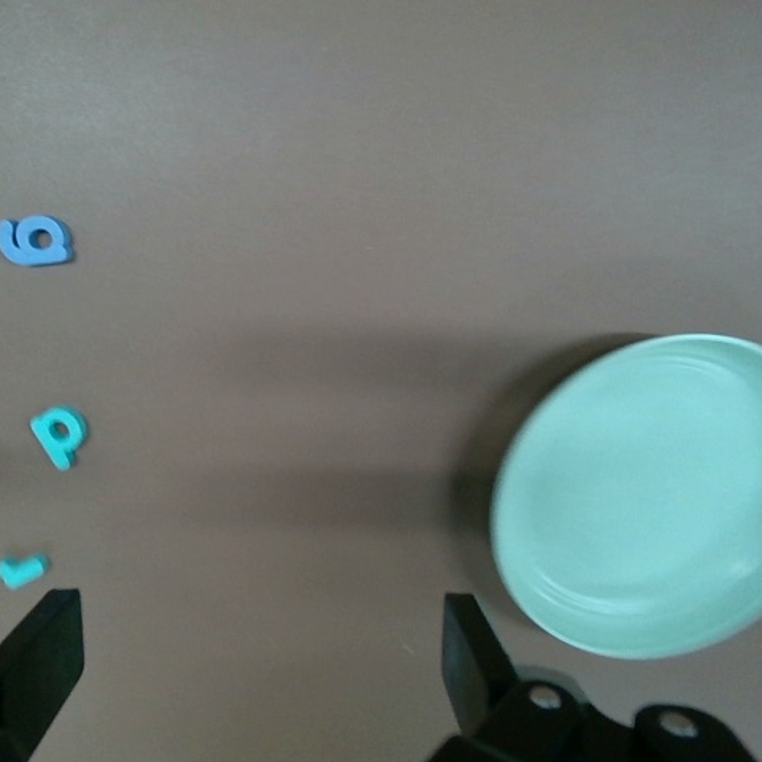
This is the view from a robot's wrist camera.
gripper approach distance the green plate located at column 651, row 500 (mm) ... 196
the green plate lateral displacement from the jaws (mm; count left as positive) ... -217
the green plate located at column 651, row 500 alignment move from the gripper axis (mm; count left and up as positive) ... (-217, -33)
